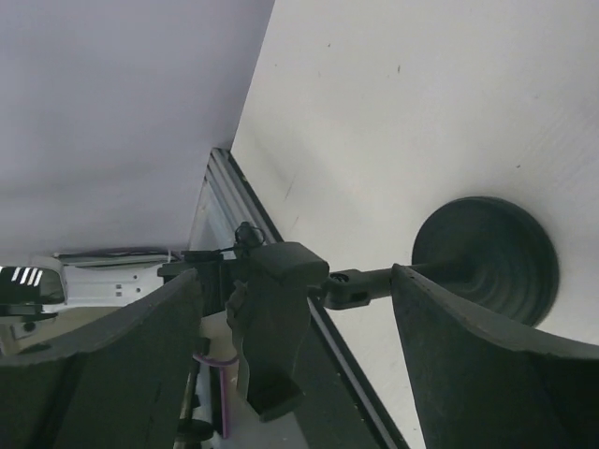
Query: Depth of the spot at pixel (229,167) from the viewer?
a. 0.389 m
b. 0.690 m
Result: b.
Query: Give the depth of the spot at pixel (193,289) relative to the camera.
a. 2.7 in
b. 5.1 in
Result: b.
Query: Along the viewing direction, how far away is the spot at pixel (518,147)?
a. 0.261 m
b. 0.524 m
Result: a.
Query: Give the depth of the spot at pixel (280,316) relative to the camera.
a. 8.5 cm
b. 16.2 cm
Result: b.
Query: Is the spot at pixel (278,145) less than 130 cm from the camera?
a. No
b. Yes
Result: b.
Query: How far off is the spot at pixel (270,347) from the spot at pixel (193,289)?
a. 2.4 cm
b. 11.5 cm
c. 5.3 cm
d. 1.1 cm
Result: c.
